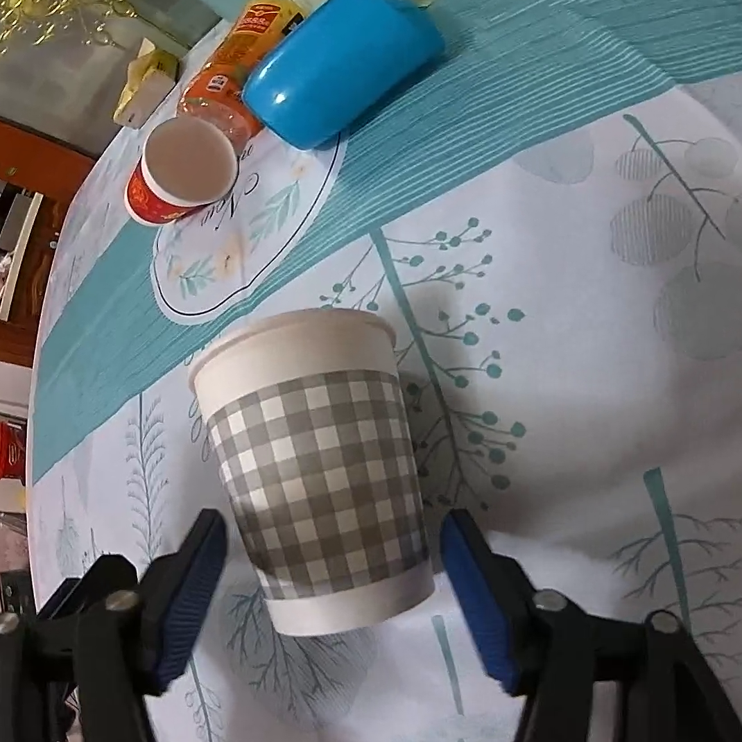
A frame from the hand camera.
Question: would the grey-checked paper cup at <299, 395> be more than 3.2 centimeters across
Answer in JSON.
Answer: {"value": true}

Question: What's the camera's distance to the blue cup at <299, 95>? In cm, please. Answer in JSON.
Answer: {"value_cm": 16.9}

Question: Report the point-to-point distance between the blue cup at <299, 95> and the grey-checked paper cup at <299, 395>. In cm, please. Answer in JSON.
Answer: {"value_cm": 16.3}

Question: Pick the nearer of the grey-checked paper cup at <299, 395> and the orange bottle. Answer in JSON.
Answer: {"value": "grey-checked paper cup"}

